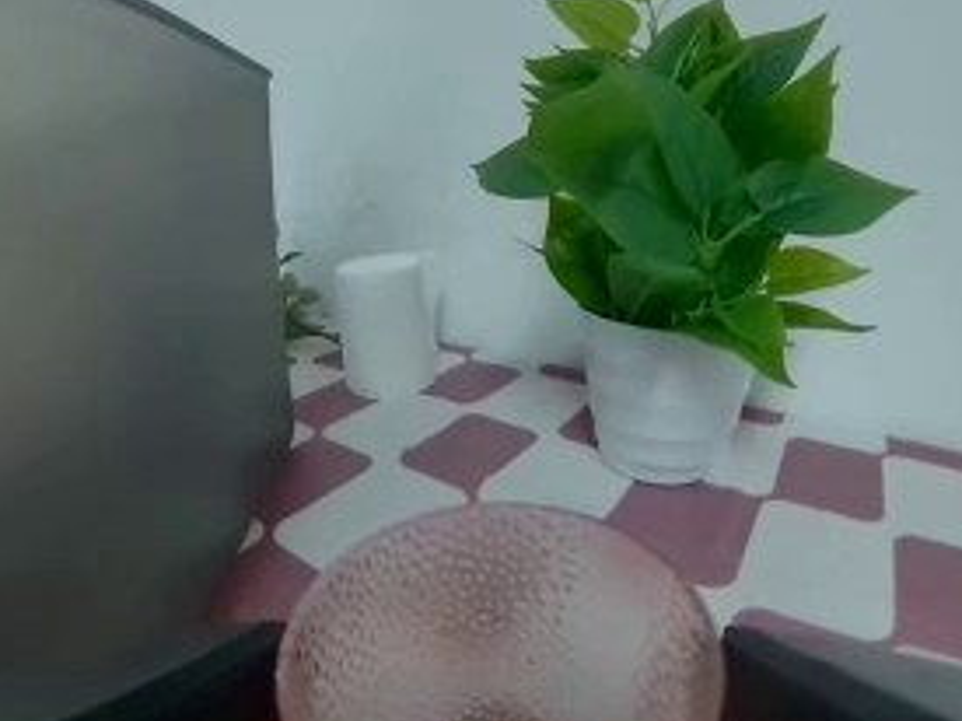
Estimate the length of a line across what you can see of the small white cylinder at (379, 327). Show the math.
True size ~ 7.8 cm
Endpoints: (336, 334), (433, 319)
Apparent size = sqrt((433 - 336)**2 + (334 - 319)**2) = 98 px
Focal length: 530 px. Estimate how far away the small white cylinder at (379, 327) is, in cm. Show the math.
Depth = focal length * true size / apparent size = 530 * 7.8 / 98 = 42.2 cm
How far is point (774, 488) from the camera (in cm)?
27.6
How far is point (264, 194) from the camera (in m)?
0.28
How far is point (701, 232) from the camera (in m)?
0.24
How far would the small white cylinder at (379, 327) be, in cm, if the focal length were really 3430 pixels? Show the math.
Depth = focal length * true size / apparent size = 3430 * 7.8 / 98 = 273.0 cm
